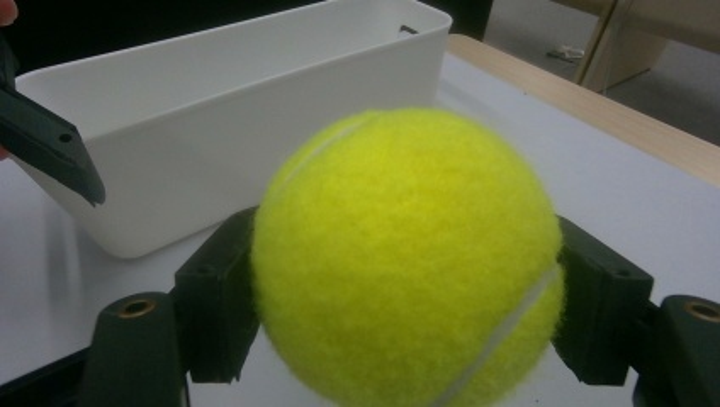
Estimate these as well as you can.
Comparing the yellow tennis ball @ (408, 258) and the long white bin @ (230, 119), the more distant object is the long white bin.
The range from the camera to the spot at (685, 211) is 26.2 cm.
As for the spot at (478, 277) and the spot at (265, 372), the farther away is the spot at (265, 372).
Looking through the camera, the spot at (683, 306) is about 6.2 cm away.
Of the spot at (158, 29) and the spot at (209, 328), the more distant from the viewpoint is the spot at (158, 29).
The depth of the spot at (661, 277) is 22.4 cm.
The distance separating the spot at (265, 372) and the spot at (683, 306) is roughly 17.7 cm.
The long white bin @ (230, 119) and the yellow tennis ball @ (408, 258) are 17.7 cm apart.
